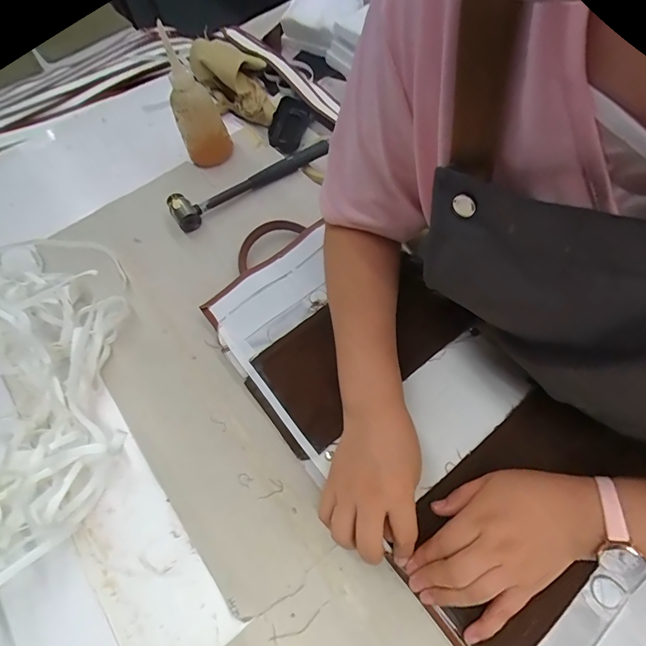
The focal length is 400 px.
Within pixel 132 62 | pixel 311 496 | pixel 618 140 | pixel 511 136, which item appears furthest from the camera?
pixel 132 62

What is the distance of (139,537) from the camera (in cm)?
36.6

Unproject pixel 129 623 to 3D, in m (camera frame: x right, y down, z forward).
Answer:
(-0.164, 0.255, 0.335)

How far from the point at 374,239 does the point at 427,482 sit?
23.4cm

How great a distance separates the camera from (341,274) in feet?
1.318

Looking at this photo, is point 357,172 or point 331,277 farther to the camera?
point 331,277

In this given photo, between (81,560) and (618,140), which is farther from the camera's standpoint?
(81,560)

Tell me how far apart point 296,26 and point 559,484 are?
0.831 m

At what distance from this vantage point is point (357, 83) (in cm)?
29.0

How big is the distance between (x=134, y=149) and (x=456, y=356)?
2.423ft

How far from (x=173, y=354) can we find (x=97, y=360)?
85 millimetres

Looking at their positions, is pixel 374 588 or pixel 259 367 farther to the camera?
pixel 259 367

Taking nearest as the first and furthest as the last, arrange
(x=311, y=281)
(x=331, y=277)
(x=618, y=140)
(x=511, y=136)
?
1. (x=618, y=140)
2. (x=511, y=136)
3. (x=331, y=277)
4. (x=311, y=281)

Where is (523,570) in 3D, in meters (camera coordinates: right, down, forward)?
(0.150, 0.185, 0.295)

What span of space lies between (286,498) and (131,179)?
0.821 metres

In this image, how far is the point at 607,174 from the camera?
197 mm

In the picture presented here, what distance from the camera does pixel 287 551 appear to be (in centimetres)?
35.0

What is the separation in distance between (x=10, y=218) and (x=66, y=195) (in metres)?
0.114

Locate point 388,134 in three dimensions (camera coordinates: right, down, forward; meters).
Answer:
(0.047, -0.134, 0.281)

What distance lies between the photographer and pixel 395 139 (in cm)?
27.8

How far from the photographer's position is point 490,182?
8.85 inches

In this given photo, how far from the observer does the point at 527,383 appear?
0.391 meters

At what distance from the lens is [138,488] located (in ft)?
1.270
